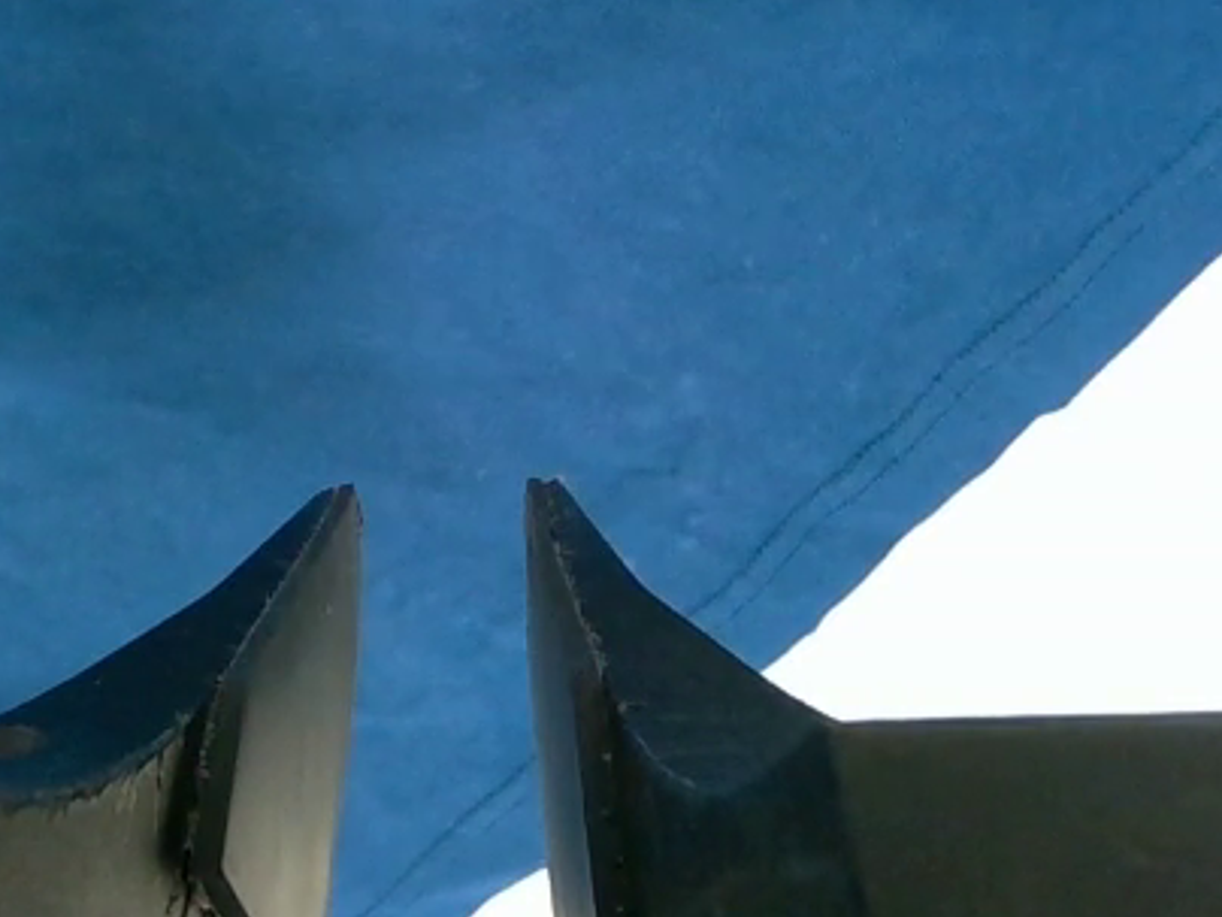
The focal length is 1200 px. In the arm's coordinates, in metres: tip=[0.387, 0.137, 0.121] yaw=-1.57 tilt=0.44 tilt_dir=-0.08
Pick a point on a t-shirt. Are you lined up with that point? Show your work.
T-shirt: pixel (131, 83)
Spot straight below the gripper: (440, 253)
Gap right in the picture ~ -0.055 m
Gap up in the picture ~ 0.035 m
Picture right, in the arm's axes = (cos(yaw), sin(yaw)) = (cos(-1.57), sin(-1.57)) = (0.001, -1.000)
Picture up, in the arm's axes = (-sin(yaw), cos(yaw)) = (1.000, 0.001)
Move = gap right * picture right + gap up * picture up = -0.055 * (0.001, -1.000) + 0.035 * (1.000, 0.001) = (0.035, 0.055) m
Target = tip + move = (0.387, 0.137) + (0.035, 0.055) = (0.422, 0.192) m
Length of the move = sqrt(0.035**2 + 0.055**2) = 0.065 m
Lined up (within 0.02 m)? 0.065 >= 0.02, so no
